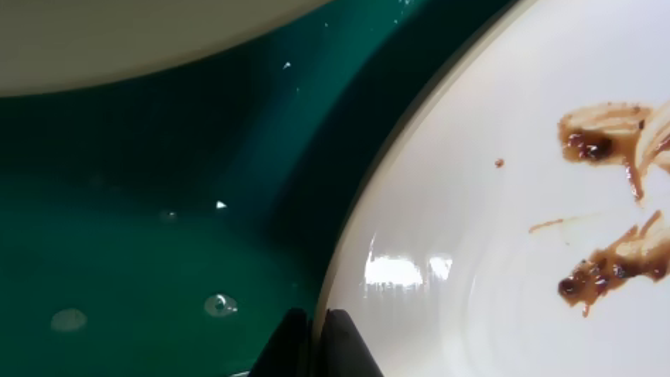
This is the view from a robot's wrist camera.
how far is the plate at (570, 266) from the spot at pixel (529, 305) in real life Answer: ~1.3 centimeters.
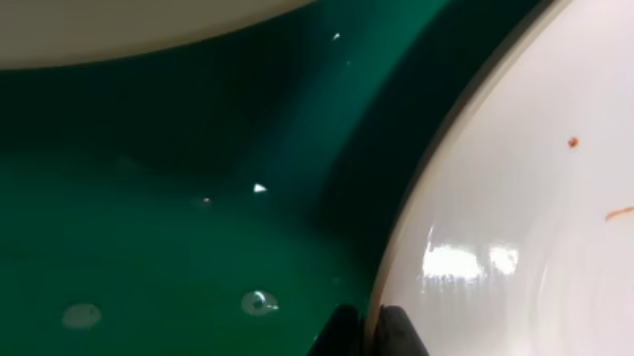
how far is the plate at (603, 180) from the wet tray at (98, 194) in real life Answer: ~9.4 centimeters.
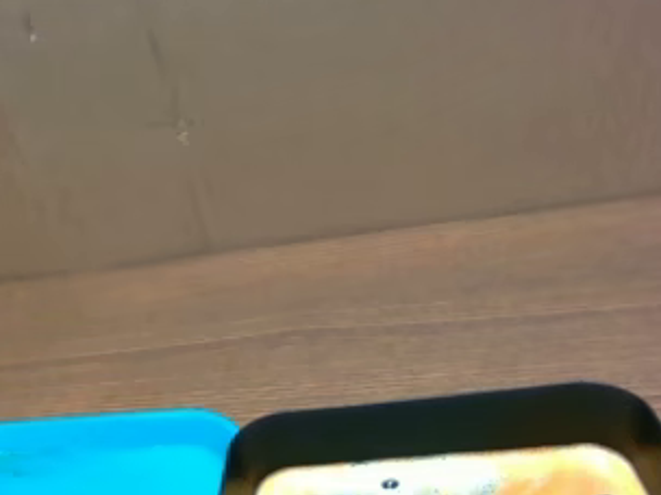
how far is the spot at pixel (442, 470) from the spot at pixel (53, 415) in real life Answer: ~26.1 centimeters.
